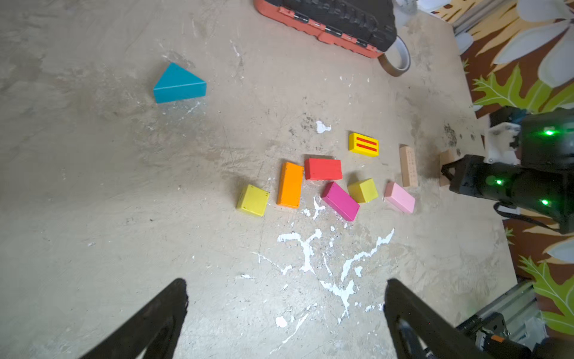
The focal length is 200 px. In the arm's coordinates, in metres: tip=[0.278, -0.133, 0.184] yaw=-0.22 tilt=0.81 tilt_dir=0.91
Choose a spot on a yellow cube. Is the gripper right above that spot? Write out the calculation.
Yellow cube: pixel (254, 198)
Where the gripper would land: (226, 255)
Error right in the picture ≈ 0.024 m
Error up in the picture ≈ 0.062 m
Picture right, in the arm's axes = (cos(yaw), sin(yaw)) = (cos(-0.22), sin(-0.22)) = (0.976, -0.218)
Picture up, in the arm's axes = (-sin(yaw), cos(yaw)) = (0.218, 0.976)
Move = error right × picture right + error up × picture up = 0.024 × (0.976, -0.218) + 0.062 × (0.218, 0.976) = (0.037, 0.055) m
Goal = tip + move = (0.278, -0.133) + (0.037, 0.055) = (0.315, -0.078) m
Length of the move = √(0.037² + 0.055²) = 0.066 m
Lined up (within 0.02 m)? 0.066 ≥ 0.02, so no
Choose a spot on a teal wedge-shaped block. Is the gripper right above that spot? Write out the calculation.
Teal wedge-shaped block: pixel (180, 85)
Where the gripper would land: (226, 255)
Error right in the picture ≈ -0.068 m
Error up in the picture ≈ 0.179 m
Picture right, in the arm's axes = (cos(yaw), sin(yaw)) = (cos(-0.22), sin(-0.22)) = (0.976, -0.218)
Picture up, in the arm's axes = (-sin(yaw), cos(yaw)) = (0.218, 0.976)
Move = error right × picture right + error up × picture up = -0.068 × (0.976, -0.218) + 0.179 × (0.218, 0.976) = (-0.027, 0.190) m
Goal = tip + move = (0.278, -0.133) + (-0.027, 0.190) = (0.251, 0.057) m
Length of the move = √((-0.027)² + 0.190²) = 0.192 m
Lined up (within 0.02 m)? 0.192 ≥ 0.02, so no
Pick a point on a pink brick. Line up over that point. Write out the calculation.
Pink brick: pixel (337, 198)
Where the gripper would land: (226, 255)
Error right in the picture ≈ 0.159 m
Error up in the picture ≈ 0.070 m
Picture right, in the arm's axes = (cos(yaw), sin(yaw)) = (cos(-0.22), sin(-0.22)) = (0.976, -0.218)
Picture up, in the arm's axes = (-sin(yaw), cos(yaw)) = (0.218, 0.976)
Move = error right × picture right + error up × picture up = 0.159 × (0.976, -0.218) + 0.070 × (0.218, 0.976) = (0.170, 0.034) m
Goal = tip + move = (0.278, -0.133) + (0.170, 0.034) = (0.448, -0.099) m
Length of the move = √(0.170² + 0.034²) = 0.173 m
Lined up before moving (within 0.02 m)? 0.173 ≥ 0.02, so no
